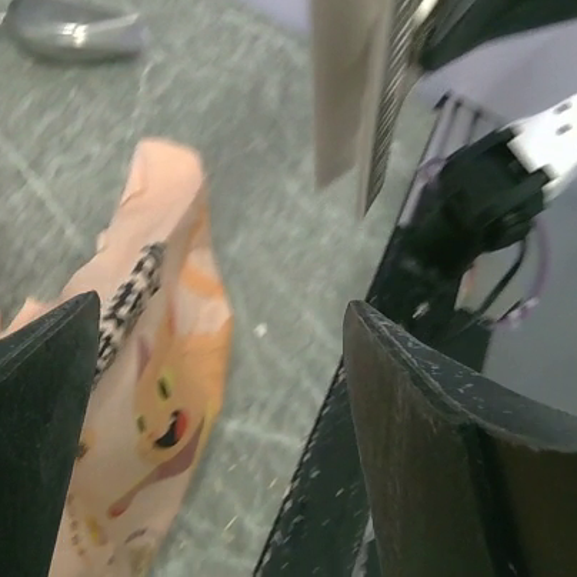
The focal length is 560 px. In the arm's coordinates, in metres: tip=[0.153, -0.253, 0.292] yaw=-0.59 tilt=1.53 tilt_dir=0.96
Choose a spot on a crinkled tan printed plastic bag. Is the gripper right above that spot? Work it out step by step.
Crinkled tan printed plastic bag: pixel (167, 319)
Spot straight below the gripper: (138, 476)
Error right in the image ≈ 0.005 m
Error up in the image ≈ 0.081 m
Image right, in the arm's axes = (cos(yaw), sin(yaw)) = (cos(-0.59), sin(-0.59)) = (0.831, -0.556)
Image up, in the arm's axes = (-sin(yaw), cos(yaw)) = (0.556, 0.831)
Move = error right × image right + error up × image up = 0.005 × (0.831, -0.556) + 0.081 × (0.556, 0.831) = (0.049, 0.065) m
New position = tip + move = (0.153, -0.253) + (0.049, 0.065) = (0.202, -0.188) m
Length of the move = √(0.049² + 0.065²) = 0.081 m
Lined up (within 0.02 m)? 0.081 ≥ 0.02, so no
